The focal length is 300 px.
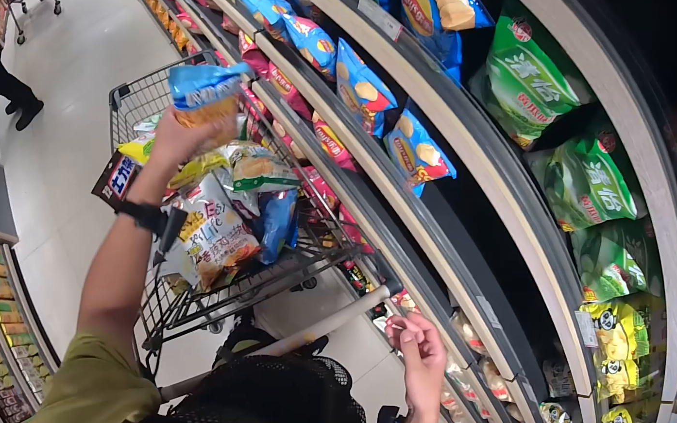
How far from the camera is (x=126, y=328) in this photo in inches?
10.98

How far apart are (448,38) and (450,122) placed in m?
0.132

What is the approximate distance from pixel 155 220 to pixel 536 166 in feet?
1.933

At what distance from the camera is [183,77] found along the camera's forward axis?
0.365 meters

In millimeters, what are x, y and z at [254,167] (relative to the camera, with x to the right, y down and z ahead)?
(-181, -95, 627)

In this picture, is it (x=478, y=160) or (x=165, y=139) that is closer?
(x=165, y=139)

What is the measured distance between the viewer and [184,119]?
409 mm

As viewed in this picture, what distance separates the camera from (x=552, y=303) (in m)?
0.418

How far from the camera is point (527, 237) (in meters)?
0.410

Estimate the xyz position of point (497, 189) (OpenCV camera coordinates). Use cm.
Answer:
(24.8, -3.2, 41.7)

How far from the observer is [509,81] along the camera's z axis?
1.039 feet

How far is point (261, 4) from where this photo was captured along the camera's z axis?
1.736ft

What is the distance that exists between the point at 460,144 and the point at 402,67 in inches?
5.83

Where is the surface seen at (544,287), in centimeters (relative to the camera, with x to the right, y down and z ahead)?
(36.1, 13.1, 41.6)

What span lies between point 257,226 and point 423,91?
48.4cm

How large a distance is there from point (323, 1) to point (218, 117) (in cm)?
27.9

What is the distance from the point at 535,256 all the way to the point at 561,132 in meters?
0.235

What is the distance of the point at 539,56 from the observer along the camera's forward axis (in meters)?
0.252

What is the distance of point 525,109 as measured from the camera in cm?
32.7
